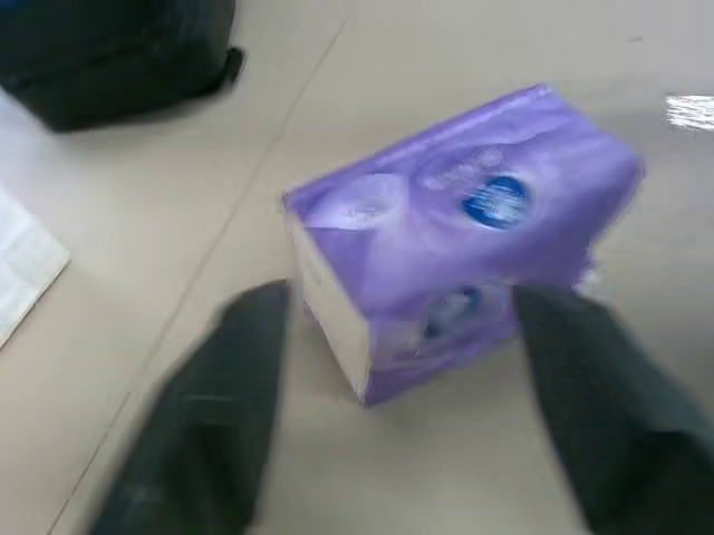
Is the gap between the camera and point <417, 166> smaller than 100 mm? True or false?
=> false
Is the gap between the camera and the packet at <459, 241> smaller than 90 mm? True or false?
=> false
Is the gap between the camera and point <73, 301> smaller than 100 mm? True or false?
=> false
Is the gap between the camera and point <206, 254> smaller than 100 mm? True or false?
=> false
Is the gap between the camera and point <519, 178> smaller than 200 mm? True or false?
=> true
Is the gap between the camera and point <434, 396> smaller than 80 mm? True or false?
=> false
